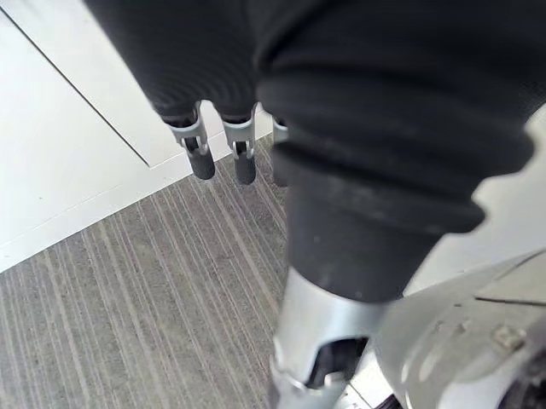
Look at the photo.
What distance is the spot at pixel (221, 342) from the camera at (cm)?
57.4 cm

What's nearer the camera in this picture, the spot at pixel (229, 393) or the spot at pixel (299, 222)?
the spot at pixel (299, 222)

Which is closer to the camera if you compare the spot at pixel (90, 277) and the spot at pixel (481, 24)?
the spot at pixel (481, 24)

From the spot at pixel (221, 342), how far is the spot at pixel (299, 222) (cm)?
60.1 cm

